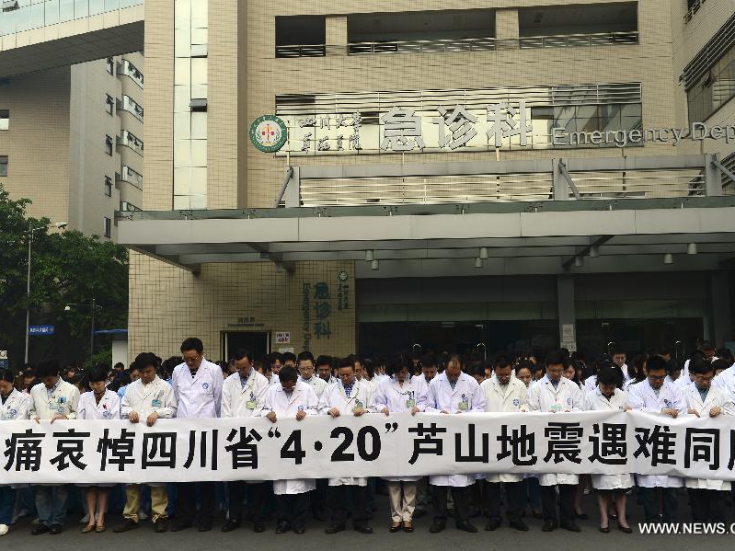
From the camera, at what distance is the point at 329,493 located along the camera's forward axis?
8601 mm

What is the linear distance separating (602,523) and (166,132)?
16.6 metres

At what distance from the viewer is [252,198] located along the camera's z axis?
2051 cm

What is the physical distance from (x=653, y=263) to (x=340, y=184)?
359 inches

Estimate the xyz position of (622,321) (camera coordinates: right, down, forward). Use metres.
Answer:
(7.41, 1.34, 20.01)

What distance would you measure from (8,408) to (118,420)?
145cm

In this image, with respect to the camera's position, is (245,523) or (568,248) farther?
(568,248)

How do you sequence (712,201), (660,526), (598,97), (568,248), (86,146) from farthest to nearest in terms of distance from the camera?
(86,146) → (598,97) → (568,248) → (712,201) → (660,526)

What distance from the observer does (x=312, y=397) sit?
25.6 ft

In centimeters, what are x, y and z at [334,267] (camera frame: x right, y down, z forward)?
(-94, -24, 1961)

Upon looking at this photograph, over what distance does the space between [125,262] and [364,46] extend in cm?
2137

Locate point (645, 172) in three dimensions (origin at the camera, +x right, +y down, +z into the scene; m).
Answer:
(7.97, -2.96, 19.75)

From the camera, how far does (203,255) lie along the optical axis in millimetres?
17960

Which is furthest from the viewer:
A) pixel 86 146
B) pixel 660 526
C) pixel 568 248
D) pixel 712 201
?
pixel 86 146

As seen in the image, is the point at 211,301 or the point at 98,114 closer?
the point at 211,301

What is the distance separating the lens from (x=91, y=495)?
774 centimetres

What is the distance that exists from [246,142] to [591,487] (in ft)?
50.3

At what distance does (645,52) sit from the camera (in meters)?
20.8

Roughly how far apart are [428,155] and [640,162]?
19.7 ft

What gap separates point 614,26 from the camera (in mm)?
22031

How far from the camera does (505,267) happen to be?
770 inches

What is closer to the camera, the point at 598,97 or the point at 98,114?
the point at 598,97

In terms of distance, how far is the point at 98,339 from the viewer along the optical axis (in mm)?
36378
